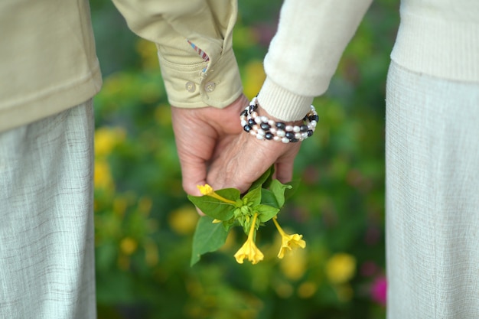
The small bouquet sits 1.072 m from the camera.
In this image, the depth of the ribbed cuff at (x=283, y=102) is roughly 1.018 m.
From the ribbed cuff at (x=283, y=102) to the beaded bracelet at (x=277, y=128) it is 0.033 m.
